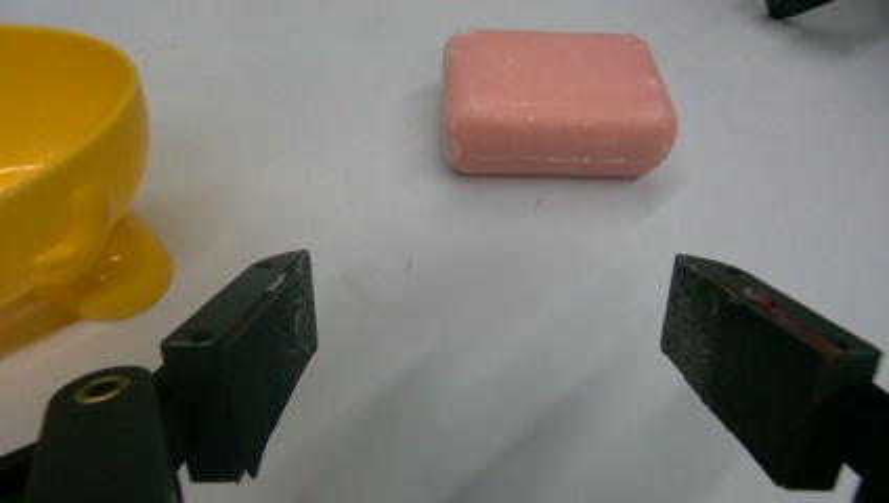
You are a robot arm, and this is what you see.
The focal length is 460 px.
(1) How long is the soap at <556, 101> at its longest point? Give it in inches. No need to be exact.
Solution: 3 in
(2) How far is the soap at <556, 101> to the bowl at <57, 172>? Give it in inches. No need to be exact.
Solution: 5 in
(3) From the camera, how far is the bowl at <57, 172>? Give it in inches. No need to be exact.
Solution: 4 in
